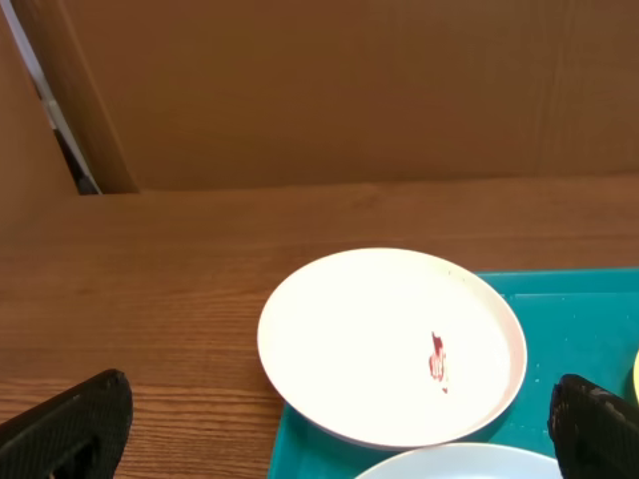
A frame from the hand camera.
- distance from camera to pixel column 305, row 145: 630 mm
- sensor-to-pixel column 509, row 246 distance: 432 mm
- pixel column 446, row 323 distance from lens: 323 mm
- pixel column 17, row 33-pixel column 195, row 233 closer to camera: Pixel column 195, row 233
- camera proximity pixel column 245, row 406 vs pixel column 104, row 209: Pixel column 245, row 406
